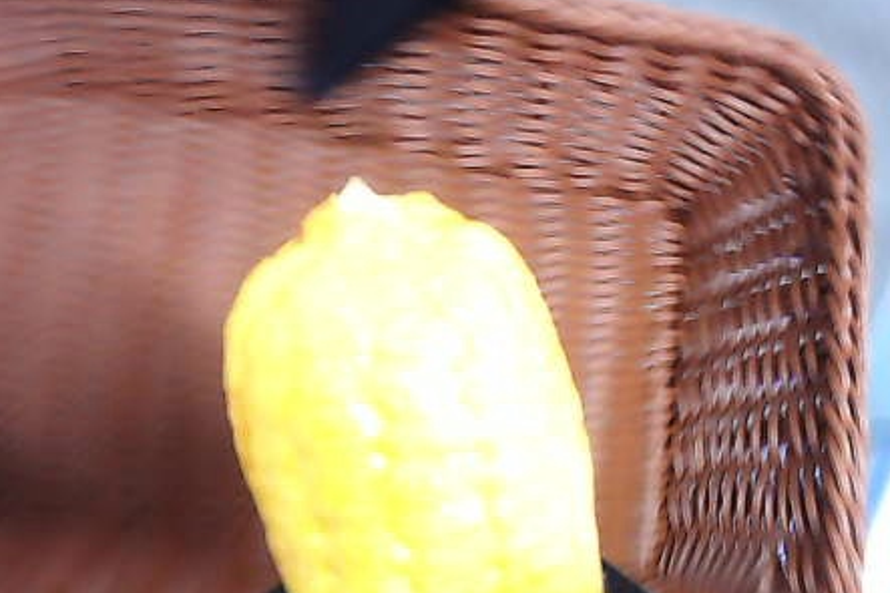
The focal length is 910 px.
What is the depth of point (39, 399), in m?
0.265
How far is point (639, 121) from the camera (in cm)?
30.3
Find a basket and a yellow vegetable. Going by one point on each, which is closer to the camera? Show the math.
Basket: at (65, 137), depth: about 27.9 cm
Yellow vegetable: at (404, 403), depth: about 8.9 cm
Compare the depths: 8.9 < 27.9
Closer to the camera: yellow vegetable
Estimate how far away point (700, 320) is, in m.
0.320
